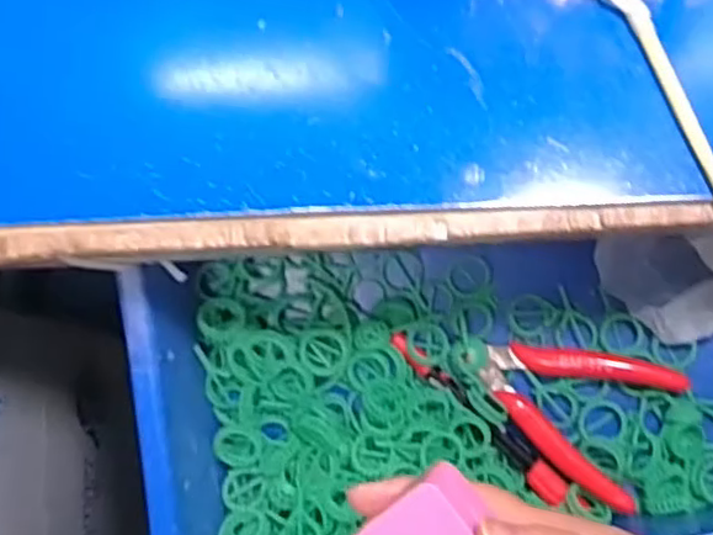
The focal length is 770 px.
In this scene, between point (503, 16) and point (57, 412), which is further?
point (57, 412)

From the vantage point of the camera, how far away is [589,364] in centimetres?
40.4

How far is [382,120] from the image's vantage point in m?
0.298

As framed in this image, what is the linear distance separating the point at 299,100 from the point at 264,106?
0.047 ft

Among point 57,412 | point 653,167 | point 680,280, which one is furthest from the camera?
point 57,412

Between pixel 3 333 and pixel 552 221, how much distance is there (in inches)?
14.72

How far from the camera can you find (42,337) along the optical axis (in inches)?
21.80

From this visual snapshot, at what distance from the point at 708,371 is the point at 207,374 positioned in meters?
0.267

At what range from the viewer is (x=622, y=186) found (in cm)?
28.5

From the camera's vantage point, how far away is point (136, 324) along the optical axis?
0.365 meters

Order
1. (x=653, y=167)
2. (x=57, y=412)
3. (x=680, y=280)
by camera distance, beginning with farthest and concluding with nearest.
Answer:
(x=57, y=412) > (x=680, y=280) > (x=653, y=167)

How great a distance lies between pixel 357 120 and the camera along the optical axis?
29.9cm

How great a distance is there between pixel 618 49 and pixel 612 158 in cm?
4.5

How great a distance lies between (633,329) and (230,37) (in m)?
0.255

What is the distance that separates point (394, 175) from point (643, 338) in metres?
0.194

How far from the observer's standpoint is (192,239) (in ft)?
0.995

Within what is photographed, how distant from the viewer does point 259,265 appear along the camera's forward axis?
0.432 metres

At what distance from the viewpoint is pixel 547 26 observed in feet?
0.978

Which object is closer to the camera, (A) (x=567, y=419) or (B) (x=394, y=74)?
(B) (x=394, y=74)

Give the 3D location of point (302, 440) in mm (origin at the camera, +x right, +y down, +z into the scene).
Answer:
(-27, 89, 415)

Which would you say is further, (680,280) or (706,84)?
(680,280)

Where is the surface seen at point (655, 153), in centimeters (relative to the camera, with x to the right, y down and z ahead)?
(11.6, -4.4, 28.4)

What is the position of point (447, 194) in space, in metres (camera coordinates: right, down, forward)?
(0.035, -0.028, 0.292)
